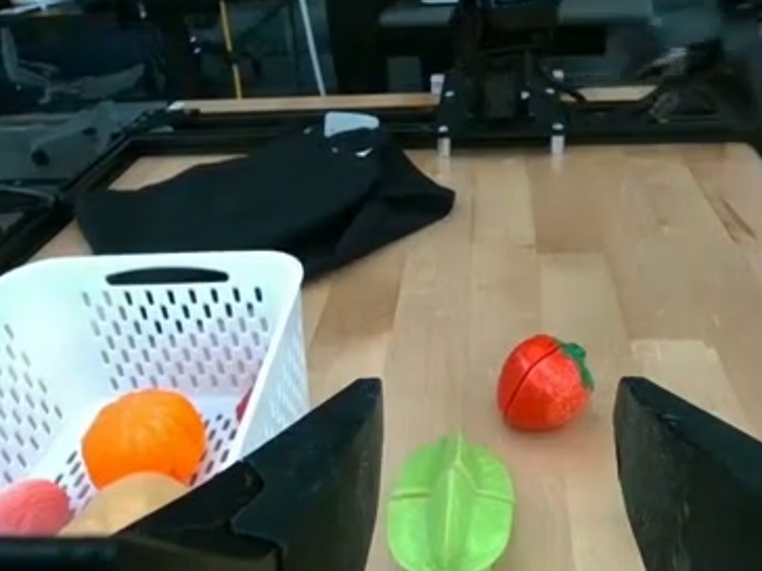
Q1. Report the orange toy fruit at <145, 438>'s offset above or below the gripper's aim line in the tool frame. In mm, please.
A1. 105 millimetres down

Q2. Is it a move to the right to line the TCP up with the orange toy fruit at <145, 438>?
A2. No

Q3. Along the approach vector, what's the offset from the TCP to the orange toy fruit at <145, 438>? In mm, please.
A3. 157 millimetres

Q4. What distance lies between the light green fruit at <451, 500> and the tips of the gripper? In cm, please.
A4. 15.8 centimetres

